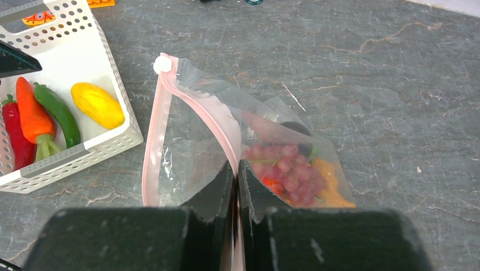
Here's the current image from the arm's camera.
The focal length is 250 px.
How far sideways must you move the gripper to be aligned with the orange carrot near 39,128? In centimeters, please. 30.5cm left
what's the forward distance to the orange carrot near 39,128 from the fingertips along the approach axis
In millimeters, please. 163mm
